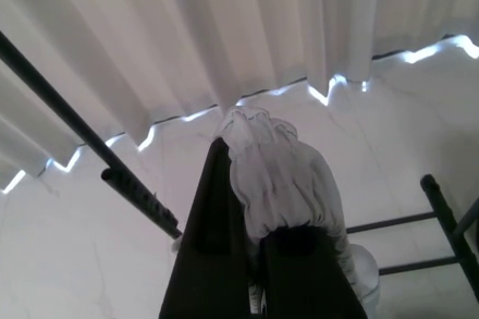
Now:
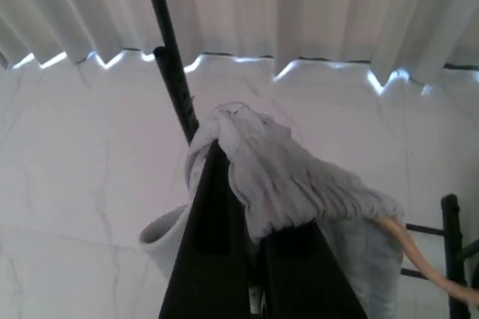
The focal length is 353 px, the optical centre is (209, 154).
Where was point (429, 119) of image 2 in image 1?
[378, 110]
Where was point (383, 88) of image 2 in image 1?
[328, 97]
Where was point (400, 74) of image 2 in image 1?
[337, 79]
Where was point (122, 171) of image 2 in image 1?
[116, 268]
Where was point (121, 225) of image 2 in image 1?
out of view
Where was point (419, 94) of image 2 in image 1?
[361, 91]
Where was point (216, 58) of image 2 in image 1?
[166, 124]
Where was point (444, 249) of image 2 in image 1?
[442, 230]
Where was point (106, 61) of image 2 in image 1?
[65, 164]
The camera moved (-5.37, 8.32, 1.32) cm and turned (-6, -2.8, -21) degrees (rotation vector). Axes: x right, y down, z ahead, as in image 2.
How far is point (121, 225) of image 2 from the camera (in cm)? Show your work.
Match in image 1: out of view, so can't triangulate
Depth by eye ~ 123.1 cm
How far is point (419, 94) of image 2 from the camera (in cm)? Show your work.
Match in image 1: (361, 91)
Lens distortion: small
With the camera's turn undone = (361, 91) rotated by (6, 2.8, 21) degrees = (404, 116)
Disparity in y = 116 - 94 = 22 px
Pixels from centre = 116 - 154 = -38 px
Depth = (focal length * move down - pixels from centre * move ahead) / disparity = (353 * 8.32 - (-38) * 1.32) / 22 = (2936.96 - (-50.16)) / 22 = 2987.12 / 22 = 135.8 cm
